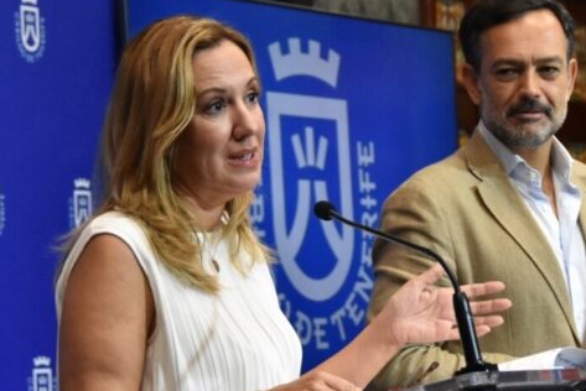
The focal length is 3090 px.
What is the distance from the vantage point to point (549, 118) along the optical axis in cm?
556

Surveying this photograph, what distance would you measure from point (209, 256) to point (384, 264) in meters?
0.91

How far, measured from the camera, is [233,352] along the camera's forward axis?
13.6ft

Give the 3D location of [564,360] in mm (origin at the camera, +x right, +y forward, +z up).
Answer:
(352, 3990, -214)

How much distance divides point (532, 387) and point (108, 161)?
0.81 m

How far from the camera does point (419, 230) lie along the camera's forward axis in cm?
530

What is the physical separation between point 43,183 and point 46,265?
0.20 metres

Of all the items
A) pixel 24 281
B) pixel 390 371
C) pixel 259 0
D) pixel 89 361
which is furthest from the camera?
pixel 259 0

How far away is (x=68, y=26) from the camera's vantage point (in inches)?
301

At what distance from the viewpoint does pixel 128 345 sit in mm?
3991

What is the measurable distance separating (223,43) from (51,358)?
125 inches

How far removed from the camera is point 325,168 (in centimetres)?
919

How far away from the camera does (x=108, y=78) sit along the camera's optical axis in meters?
7.88

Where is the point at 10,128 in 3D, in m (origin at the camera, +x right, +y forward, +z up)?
(-0.66, 7.27, 0.16)

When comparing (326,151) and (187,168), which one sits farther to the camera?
(326,151)

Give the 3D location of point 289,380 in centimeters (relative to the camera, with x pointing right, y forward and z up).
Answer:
(-1, 426, -26)

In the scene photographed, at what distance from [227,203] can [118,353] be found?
523 mm

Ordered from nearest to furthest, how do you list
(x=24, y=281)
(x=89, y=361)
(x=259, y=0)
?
1. (x=89, y=361)
2. (x=24, y=281)
3. (x=259, y=0)

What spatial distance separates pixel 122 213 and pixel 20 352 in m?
3.15

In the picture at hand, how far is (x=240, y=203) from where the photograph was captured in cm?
441

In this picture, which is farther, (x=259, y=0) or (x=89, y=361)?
(x=259, y=0)

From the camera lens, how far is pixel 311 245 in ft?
30.3
